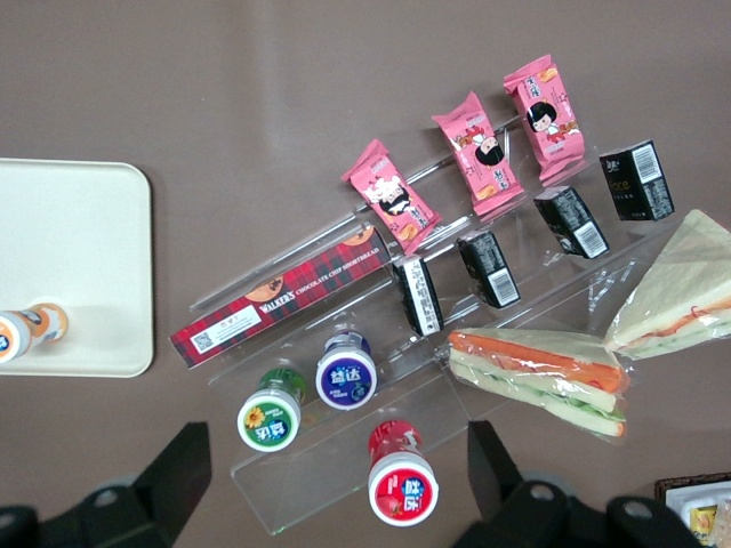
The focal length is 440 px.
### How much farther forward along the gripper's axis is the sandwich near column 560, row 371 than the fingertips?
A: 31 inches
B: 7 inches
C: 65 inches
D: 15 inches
B: 7 inches

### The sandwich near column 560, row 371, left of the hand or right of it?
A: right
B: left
A: right

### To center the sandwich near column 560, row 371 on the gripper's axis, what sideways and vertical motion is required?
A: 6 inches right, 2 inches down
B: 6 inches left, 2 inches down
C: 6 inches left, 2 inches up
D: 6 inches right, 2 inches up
A: 6 inches right, 2 inches down

